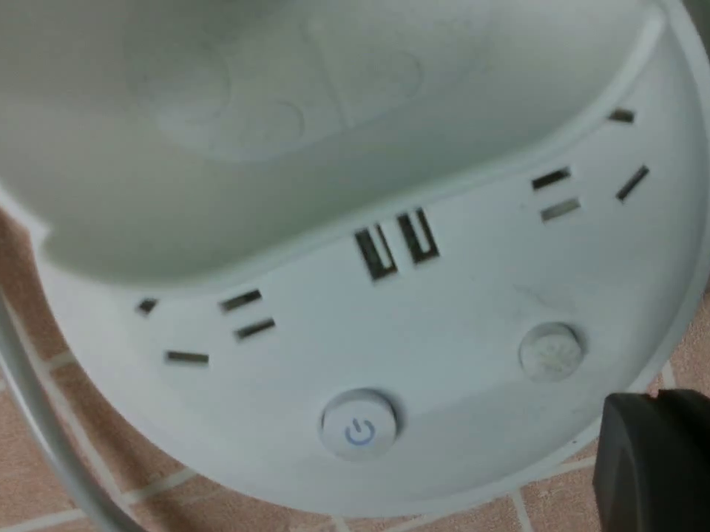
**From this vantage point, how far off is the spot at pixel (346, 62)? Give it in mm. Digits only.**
120

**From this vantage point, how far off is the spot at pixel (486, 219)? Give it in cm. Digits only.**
12.9

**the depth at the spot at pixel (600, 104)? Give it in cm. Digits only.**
12.3

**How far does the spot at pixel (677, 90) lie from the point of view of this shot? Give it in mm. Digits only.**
125

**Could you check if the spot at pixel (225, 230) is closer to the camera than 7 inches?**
Yes

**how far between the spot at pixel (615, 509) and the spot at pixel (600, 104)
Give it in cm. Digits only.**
7.2

